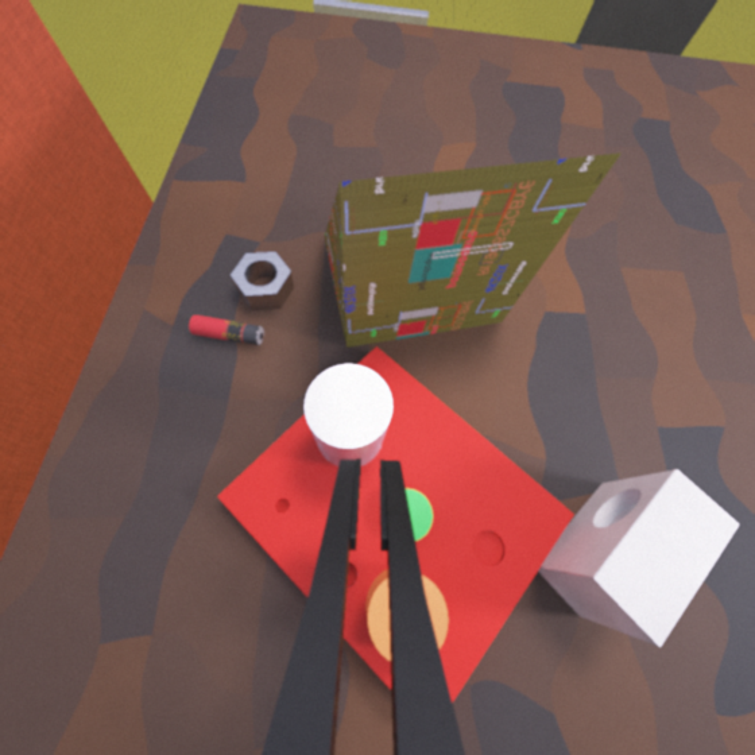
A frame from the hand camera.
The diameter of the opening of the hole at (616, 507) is 0.032 m.
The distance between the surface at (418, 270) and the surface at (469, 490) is 0.139 m.
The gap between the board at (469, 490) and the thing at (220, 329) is 0.065 m.
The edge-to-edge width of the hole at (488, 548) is 0.020 m.
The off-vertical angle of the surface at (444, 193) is 0 deg.
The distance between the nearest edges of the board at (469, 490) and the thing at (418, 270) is 0.009 m.
